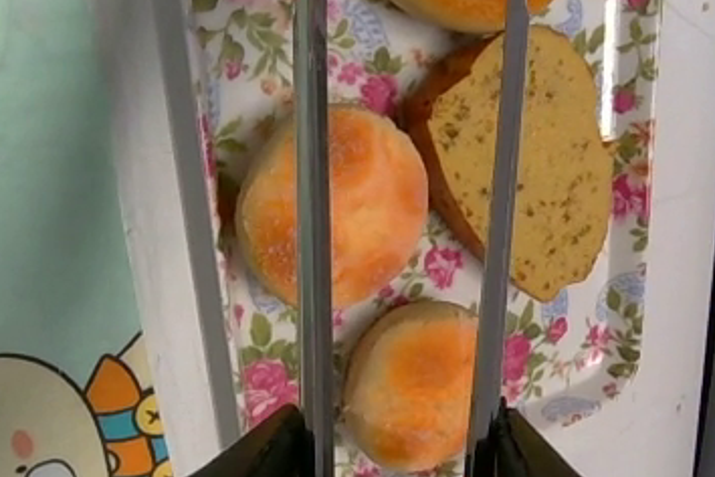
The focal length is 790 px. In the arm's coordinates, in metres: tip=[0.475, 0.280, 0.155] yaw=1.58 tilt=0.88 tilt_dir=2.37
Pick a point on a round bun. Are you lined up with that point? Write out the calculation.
Round bun: pixel (404, 397)
Where the gripper would land, going straight down: (136, 285)
Gap right in the image ≈ 0.079 m
Gap up in the image ≈ -0.046 m
Image right, in the arm's axes = (cos(yaw), sin(yaw)) = (cos(1.58), sin(1.58)) = (-0.009, 1.000)
Image up, in the arm's axes = (-sin(yaw), cos(yaw)) = (-1.000, -0.009)
Move = gap right × image right + gap up × image up = 0.079 × (-0.009, 1.000) + (-0.046) × (-1.000, -0.009) = (0.045, 0.079) m
Target = tip + move = (0.475, 0.280) + (0.045, 0.079) = (0.520, 0.359) m
Distance to move = √(0.045² + 0.079²) = 0.091 m
Lined up (within 0.02 m)? 0.091 ≥ 0.02, so no
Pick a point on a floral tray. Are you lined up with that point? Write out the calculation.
Floral tray: pixel (576, 342)
Where the gripper would land, going straight down: (136, 285)
Gap right in the image ≈ 0.208 m
Gap up in the image ≈ -0.060 m
Image right, in the arm's axes = (cos(yaw), sin(yaw)) = (cos(1.58), sin(1.58)) = (-0.009, 1.000)
Image up, in the arm's axes = (-sin(yaw), cos(yaw)) = (-1.000, -0.009)
Move = gap right × image right + gap up × image up = 0.208 × (-0.009, 1.000) + (-0.060) × (-1.000, -0.009) = (0.058, 0.209) m
Target = tip + move = (0.475, 0.280) + (0.058, 0.209) = (0.533, 0.489) m
Distance to move = √(0.058² + 0.209²) = 0.217 m
Lined up (within 0.02 m)? 0.217 ≥ 0.02, so no
